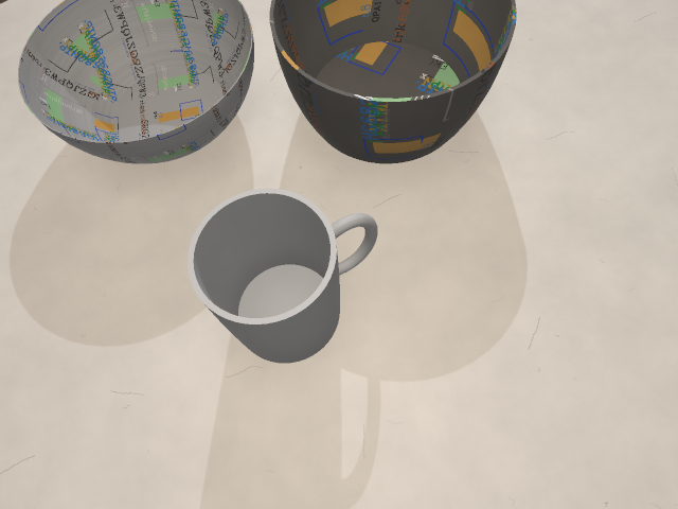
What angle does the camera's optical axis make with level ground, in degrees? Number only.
65

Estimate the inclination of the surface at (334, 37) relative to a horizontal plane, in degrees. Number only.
71

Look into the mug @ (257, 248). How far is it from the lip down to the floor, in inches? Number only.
4.5

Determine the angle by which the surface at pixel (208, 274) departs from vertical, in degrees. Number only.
1

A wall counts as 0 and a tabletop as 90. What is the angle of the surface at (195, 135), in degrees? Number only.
13

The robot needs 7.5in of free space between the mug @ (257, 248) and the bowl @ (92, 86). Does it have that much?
No.

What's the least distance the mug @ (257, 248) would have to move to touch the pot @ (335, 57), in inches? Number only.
3.3

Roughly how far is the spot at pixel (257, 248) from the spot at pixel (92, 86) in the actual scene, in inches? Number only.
11.1

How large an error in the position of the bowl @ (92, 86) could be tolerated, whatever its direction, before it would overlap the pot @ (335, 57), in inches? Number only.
0.8

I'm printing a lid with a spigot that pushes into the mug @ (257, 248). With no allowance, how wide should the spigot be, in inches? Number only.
3.5

